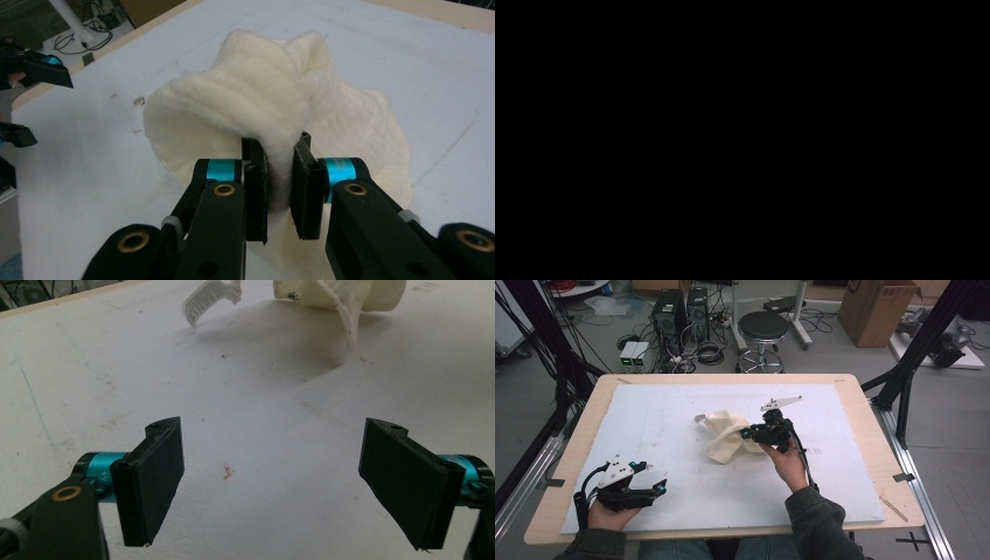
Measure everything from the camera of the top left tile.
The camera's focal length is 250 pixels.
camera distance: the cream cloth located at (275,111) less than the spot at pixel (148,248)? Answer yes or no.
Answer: No.
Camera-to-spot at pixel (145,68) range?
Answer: Around 386 millimeters.
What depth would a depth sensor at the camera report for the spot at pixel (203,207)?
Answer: Around 63 millimeters.
